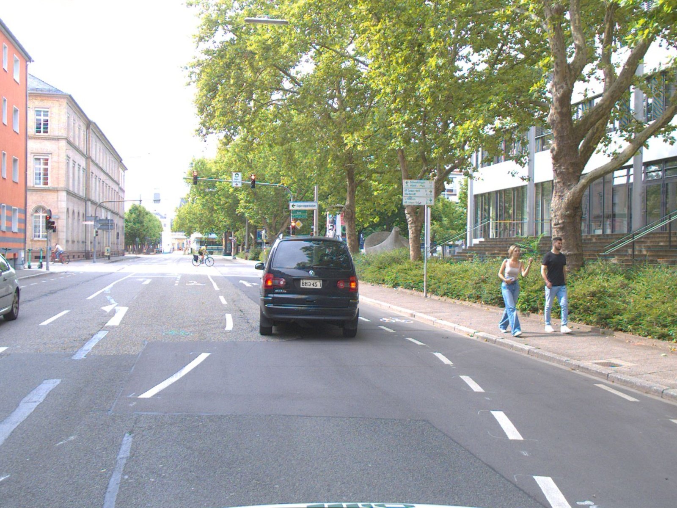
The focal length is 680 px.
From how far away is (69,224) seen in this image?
60.5 m

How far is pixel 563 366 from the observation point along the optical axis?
9.91 meters

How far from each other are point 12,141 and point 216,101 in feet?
50.2

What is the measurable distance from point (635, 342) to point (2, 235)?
3387 centimetres

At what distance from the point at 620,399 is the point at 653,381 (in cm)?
115

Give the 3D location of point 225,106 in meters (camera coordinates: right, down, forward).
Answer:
(-4.91, -6.11, 29.59)

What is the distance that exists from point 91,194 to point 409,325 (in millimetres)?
64607

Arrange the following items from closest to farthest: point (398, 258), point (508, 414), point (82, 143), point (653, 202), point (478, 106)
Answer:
point (508, 414) < point (478, 106) < point (398, 258) < point (653, 202) < point (82, 143)

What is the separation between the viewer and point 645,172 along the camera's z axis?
3182cm

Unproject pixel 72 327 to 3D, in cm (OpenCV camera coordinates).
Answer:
(-493, 129, 1256)

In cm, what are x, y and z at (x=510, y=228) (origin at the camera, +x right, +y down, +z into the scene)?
(975, -138, 3907)

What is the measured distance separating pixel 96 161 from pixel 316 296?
70.5 metres

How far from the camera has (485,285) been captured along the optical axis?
17751 millimetres

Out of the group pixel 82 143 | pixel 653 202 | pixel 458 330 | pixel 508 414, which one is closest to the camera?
pixel 508 414

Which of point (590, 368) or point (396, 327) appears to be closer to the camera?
point (590, 368)

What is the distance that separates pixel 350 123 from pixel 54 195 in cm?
3486

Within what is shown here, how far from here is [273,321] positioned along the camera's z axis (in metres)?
11.7

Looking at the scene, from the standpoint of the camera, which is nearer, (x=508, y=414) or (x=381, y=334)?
(x=508, y=414)

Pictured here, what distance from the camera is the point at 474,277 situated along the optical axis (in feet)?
60.3

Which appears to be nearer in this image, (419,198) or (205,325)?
(205,325)

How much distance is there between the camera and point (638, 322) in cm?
1193

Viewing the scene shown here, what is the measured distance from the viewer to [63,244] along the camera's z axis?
189 feet

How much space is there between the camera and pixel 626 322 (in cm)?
1222
